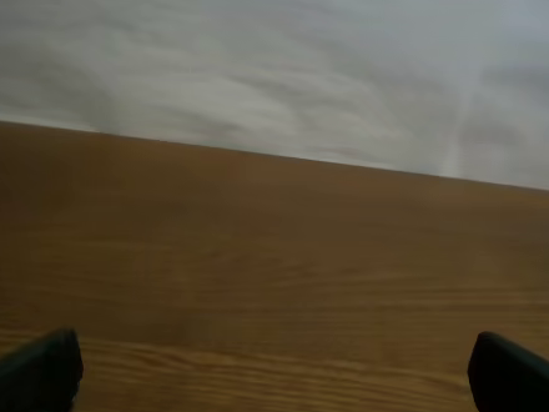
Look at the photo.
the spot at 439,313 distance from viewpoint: 14.5 inches
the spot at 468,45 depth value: 21.8 inches
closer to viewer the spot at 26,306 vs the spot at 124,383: the spot at 124,383
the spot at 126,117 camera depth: 24.5 inches
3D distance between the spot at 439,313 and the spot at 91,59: 22.0 inches
